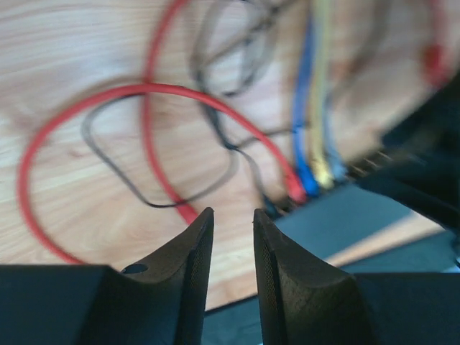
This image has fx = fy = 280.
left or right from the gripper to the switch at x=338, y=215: right
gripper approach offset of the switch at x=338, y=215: 3.0 inches
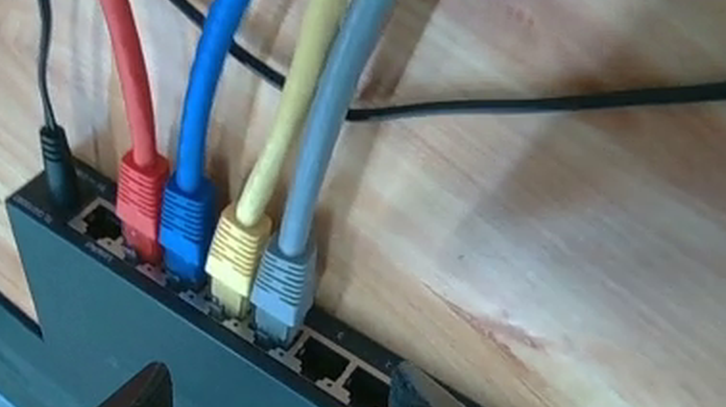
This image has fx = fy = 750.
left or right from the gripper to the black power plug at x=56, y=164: left
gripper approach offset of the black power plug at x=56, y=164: 2.8 inches
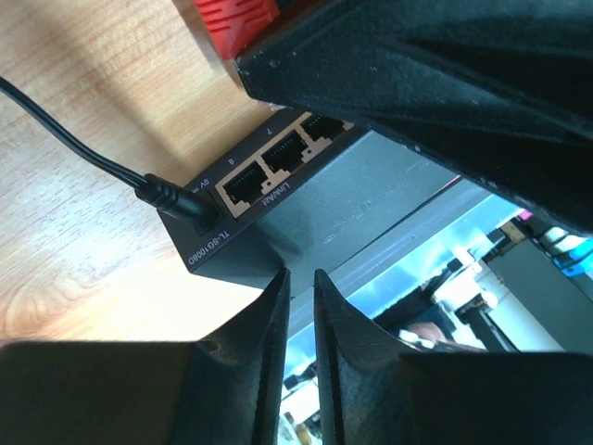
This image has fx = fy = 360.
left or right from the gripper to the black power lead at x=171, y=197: left
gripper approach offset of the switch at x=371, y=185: 0.5 inches
